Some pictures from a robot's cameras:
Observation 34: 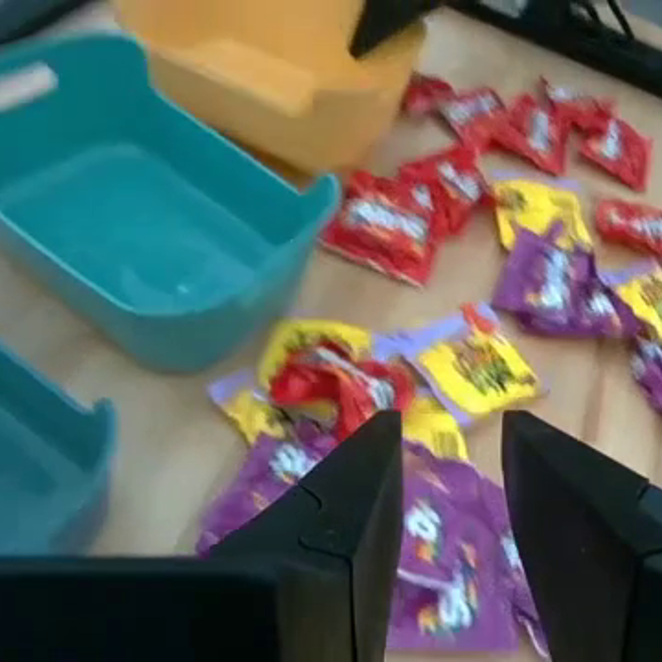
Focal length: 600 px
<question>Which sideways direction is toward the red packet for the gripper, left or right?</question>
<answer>Right</answer>
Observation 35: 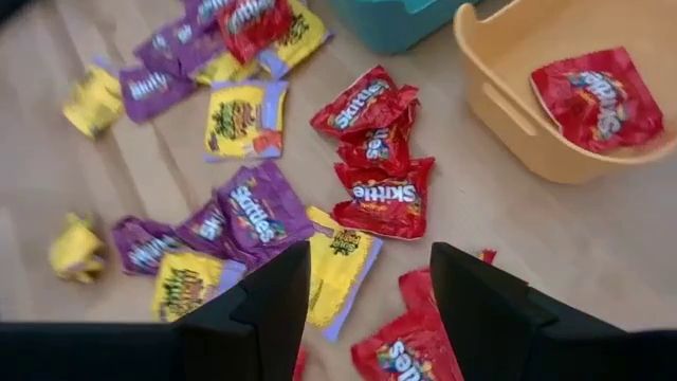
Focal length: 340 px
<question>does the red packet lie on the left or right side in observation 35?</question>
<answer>Right</answer>
